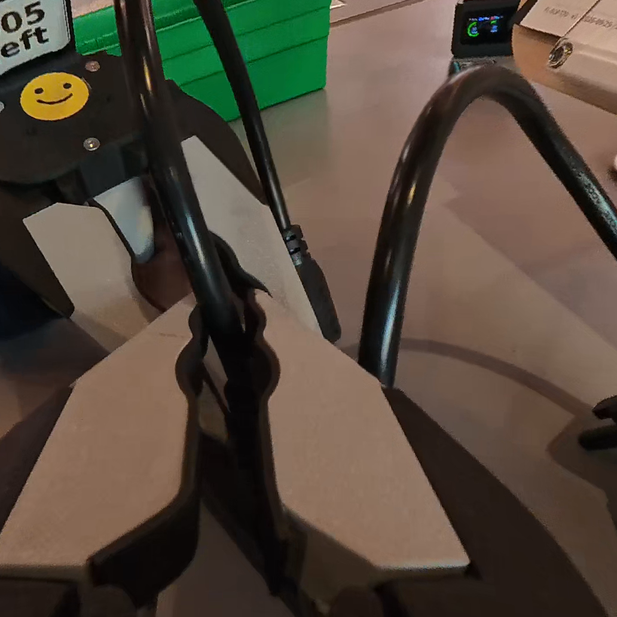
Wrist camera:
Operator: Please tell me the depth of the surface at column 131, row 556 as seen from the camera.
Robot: 6.0 centimetres
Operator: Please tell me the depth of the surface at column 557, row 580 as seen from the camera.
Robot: 6.7 centimetres
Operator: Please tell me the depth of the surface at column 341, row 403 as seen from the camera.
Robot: 9.3 centimetres
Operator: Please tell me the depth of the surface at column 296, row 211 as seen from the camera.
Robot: 37.6 centimetres
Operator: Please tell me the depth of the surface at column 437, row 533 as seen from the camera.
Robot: 7.0 centimetres
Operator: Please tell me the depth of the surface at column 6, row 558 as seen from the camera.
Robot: 5.6 centimetres
